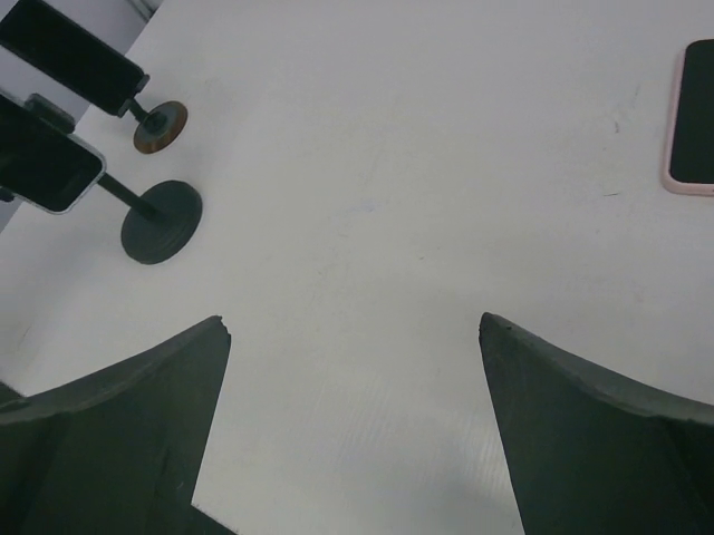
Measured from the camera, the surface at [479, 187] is 395 mm away.
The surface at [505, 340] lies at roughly 124 mm from the camera.
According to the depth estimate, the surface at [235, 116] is 578 mm from the camera.
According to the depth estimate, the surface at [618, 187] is 348 mm from the camera.
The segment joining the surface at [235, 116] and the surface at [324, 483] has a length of 465 mm.
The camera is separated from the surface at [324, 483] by 333 mm.
